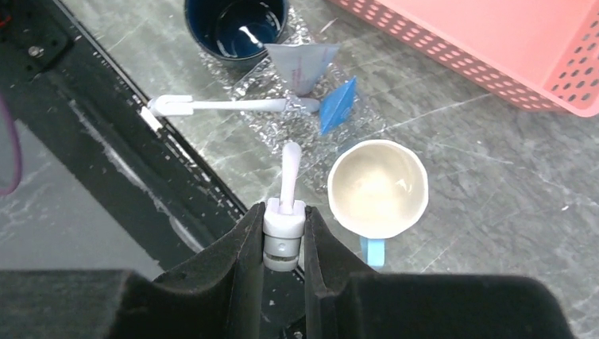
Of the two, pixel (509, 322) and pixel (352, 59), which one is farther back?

Pixel (352, 59).

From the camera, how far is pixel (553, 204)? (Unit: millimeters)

Looks like 399 millimeters.

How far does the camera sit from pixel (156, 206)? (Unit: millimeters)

About 398 millimeters.

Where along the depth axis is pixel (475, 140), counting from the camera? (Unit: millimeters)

It's roughly 392 millimeters from the lens.

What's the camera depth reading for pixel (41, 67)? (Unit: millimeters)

I'd estimate 379 millimeters.

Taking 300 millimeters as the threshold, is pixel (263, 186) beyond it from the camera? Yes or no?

Yes.

